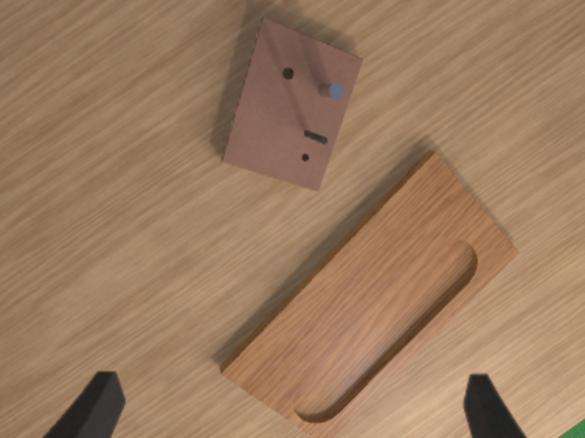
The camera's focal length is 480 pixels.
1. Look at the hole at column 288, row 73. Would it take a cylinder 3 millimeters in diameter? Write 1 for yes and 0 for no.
1
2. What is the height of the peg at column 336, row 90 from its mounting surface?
27 millimeters.
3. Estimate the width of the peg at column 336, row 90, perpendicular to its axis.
9 millimeters.
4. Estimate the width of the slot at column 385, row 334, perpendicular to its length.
42 millimeters.
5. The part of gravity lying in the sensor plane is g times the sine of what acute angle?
18°.
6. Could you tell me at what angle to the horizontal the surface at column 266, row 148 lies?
0°.
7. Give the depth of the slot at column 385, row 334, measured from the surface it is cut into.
7 millimeters.
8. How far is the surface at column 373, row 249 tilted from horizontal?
0°.
